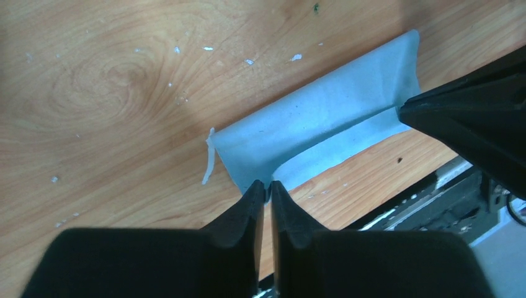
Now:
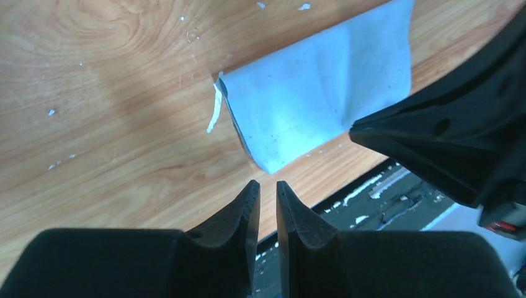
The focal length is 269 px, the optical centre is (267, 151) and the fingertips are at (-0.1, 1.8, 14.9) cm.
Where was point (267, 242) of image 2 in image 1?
[266, 281]
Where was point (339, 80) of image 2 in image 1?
[339, 123]
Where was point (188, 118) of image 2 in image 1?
[183, 173]
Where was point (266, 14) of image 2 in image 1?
[255, 69]
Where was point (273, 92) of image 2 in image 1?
[267, 142]
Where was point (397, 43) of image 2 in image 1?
[403, 79]
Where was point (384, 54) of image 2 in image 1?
[390, 92]
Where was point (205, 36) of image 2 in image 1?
[193, 97]
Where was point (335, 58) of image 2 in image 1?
[333, 103]
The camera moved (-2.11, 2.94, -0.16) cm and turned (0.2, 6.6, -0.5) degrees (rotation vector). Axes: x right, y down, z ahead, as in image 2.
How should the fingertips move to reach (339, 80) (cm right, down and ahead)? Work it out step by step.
Match in image 1: (339, 123)
Lens distortion: small
Corrected for the turn = (339, 123) rotated by (-0.2, -6.6, 0.5) degrees = (307, 125)
Shift in y = 125 - 80 = 45 px
Pixels from centre = 125 - 151 = -26 px
Depth = (focal length × move down - pixels from centre × move ahead) / shift = (269 × 2.94 - (-26) × (-0.16)) / 45 = (790.86 - 4.16) / 45 = 786.7 / 45 = 17.5 cm
Right of the camera = (x - centre x) × depth / focal length = (339 - 267) × 17.5 / 269 = 4.7 cm
Down from the camera = (y - centre y) × depth / focal length = (80 - 151) × 17.5 / 269 = -4.6 cm
Offset = (right, down, depth) - fingertips = (4.7, -4.6, 17.5) - (-0.1, 1.8, 14.9) = (4.8, -6.4, 2.6) cm
Between the fingers? no
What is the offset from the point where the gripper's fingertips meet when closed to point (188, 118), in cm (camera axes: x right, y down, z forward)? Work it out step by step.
Match in image 1: (183, 173)
Lens distortion: small
Corrected for the turn = (183, 173) rotated by (-0.2, -6.6, 0.5) degrees = (147, 174)
Shift in y = 174 - 118 = 56 px
Pixels from centre = 174 - 151 = 23 px
Depth = (focal length × move down - pixels from centre × move ahead) / shift = (269 × 2.94 - 23 × (-0.16)) / 56 = (790.86 - (-3.68)) / 56 = 794.54 / 56 = 14.2 cm
Right of the camera = (x - centre x) × depth / focal length = (188 - 267) × 14.2 / 269 = -4.2 cm
Down from the camera = (y - centre y) × depth / focal length = (118 - 151) × 14.2 / 269 = -1.7 cm
Offset = (right, down, depth) - fingertips = (-4.2, -1.7, 14.2) - (-0.1, 1.8, 14.9) = (-4.1, -3.5, -0.7) cm
Between the fingers? no
